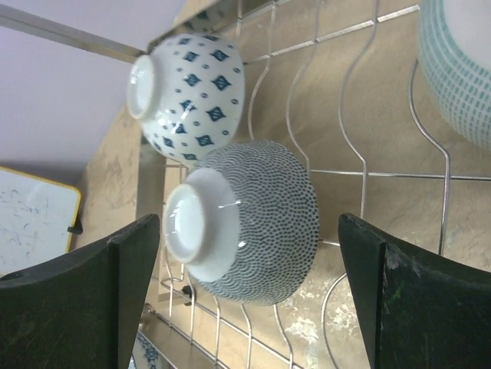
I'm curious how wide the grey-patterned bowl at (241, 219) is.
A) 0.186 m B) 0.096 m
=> B
